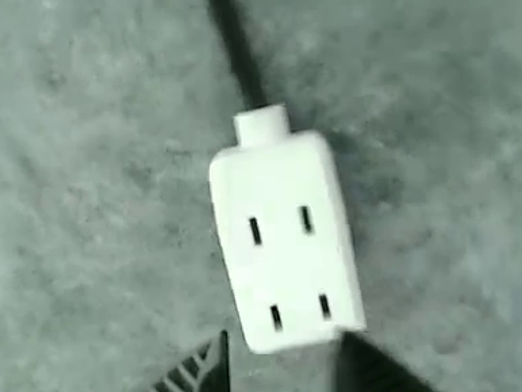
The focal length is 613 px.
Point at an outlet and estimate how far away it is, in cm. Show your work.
Location: (284, 239)
Opposite edges: (256, 110), (309, 343)
Size in pixels = √((309 - 256)² + (343 - 110)²) = 239 px
Real size ≈ 5.4 cm
Depth = focal length · real size / size in pixels = 613 · 5.4 / 239 = 13.9 cm
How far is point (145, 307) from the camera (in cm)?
16.6
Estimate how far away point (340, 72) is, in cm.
13.7
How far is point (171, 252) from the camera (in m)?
0.159
